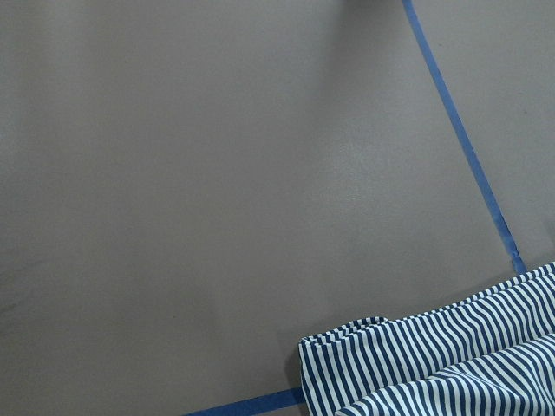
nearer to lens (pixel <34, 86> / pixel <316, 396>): pixel <316, 396>
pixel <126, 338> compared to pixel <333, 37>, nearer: pixel <126, 338>
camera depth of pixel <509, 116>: 15in
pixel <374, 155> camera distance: 13in
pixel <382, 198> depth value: 13in
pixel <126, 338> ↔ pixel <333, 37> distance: 12in
